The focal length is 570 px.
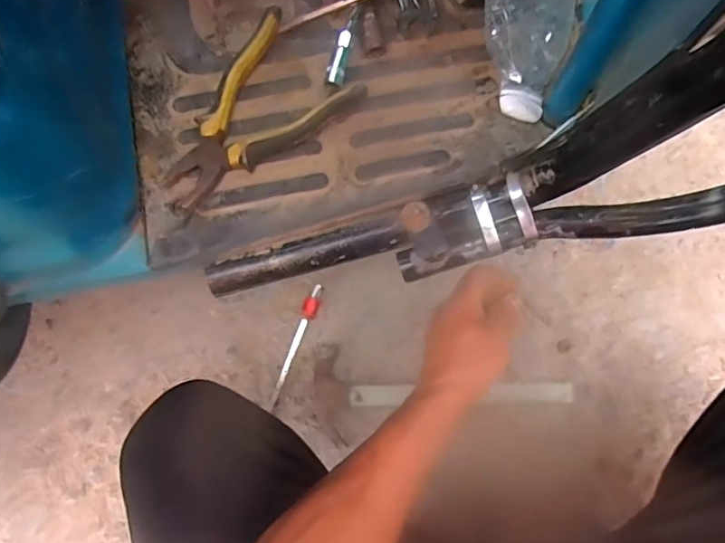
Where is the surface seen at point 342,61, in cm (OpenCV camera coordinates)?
(-1.8, -18.7, 50.7)

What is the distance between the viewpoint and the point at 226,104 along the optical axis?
51.2 centimetres

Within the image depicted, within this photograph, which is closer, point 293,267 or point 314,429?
point 293,267

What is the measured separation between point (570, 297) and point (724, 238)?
240 millimetres

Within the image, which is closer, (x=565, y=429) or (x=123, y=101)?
(x=123, y=101)

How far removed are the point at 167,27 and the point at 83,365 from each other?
0.47m

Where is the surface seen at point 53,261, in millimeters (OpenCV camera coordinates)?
(-265, -8, 489)

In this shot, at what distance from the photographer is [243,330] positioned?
77.6 cm

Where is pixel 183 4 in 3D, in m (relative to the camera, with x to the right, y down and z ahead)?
(-0.173, -0.258, 0.552)

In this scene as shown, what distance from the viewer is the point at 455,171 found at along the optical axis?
50.2 cm

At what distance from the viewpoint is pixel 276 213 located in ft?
1.66

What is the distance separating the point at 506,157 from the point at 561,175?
0.233 feet

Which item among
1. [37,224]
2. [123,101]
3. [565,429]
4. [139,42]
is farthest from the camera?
[565,429]

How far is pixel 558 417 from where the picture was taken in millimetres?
718

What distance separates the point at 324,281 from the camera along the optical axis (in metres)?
0.79

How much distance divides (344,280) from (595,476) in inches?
16.07

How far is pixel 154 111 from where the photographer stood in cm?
53.3

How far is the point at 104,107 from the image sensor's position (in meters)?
0.47

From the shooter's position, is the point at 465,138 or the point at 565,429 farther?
the point at 565,429

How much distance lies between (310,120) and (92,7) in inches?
7.60

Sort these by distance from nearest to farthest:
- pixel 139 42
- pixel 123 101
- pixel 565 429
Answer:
pixel 123 101
pixel 139 42
pixel 565 429

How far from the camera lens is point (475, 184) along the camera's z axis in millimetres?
506

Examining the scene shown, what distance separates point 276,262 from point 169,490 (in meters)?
0.21
